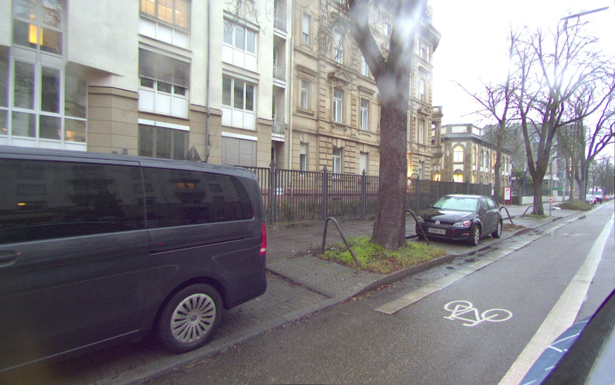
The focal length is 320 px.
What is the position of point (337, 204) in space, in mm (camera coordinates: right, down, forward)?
(1405, 646, 13256)

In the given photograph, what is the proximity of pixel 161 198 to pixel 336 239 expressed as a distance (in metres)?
6.49

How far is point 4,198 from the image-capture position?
2.20 metres

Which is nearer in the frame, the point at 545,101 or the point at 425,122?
the point at 545,101

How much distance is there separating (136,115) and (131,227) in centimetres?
1182

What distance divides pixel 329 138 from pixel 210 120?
8.35 metres

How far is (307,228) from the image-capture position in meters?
10.8

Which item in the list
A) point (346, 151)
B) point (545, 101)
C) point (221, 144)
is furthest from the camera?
point (346, 151)

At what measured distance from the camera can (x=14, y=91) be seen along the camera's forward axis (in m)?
10.7

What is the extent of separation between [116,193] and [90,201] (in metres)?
0.21

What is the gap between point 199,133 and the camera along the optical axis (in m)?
14.7

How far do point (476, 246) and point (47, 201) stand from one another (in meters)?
9.63

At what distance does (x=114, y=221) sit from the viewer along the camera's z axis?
265 cm

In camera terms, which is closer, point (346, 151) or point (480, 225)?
point (480, 225)

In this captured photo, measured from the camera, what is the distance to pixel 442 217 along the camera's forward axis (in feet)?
30.7

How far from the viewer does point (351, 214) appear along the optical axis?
45.1ft

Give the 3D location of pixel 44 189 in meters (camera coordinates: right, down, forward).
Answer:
(-1.93, 0.00, 2.38)

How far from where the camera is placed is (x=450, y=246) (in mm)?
8776

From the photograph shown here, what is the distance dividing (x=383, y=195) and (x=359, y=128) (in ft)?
55.1

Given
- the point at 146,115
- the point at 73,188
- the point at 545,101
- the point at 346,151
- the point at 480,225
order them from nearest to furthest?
the point at 73,188, the point at 480,225, the point at 146,115, the point at 545,101, the point at 346,151

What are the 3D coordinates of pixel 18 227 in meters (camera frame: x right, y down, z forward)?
(-1.93, 0.25, 2.16)

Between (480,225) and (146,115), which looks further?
(146,115)

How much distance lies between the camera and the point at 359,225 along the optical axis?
12.0m
